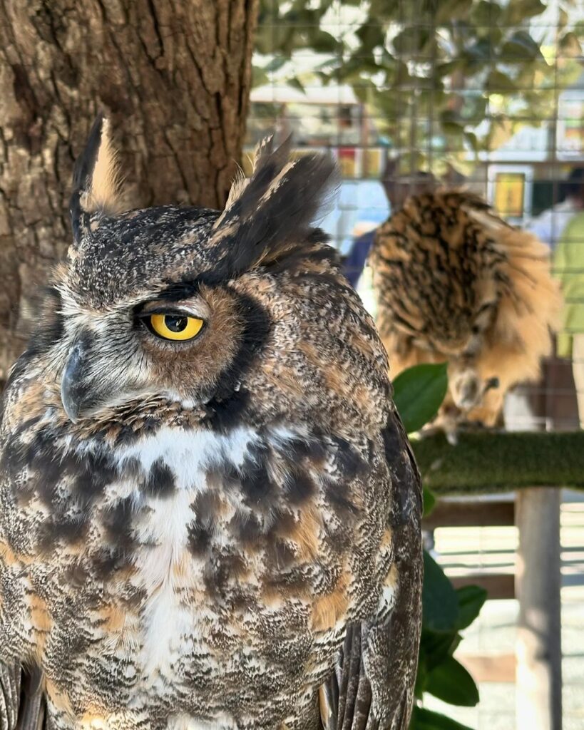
Not the length, the width: how wide is the background owl seen at [463, 299]?
[1] 3.3 feet
[2] 0.9 feet
[3] 1.7 feet
[4] 0.4 feet
2
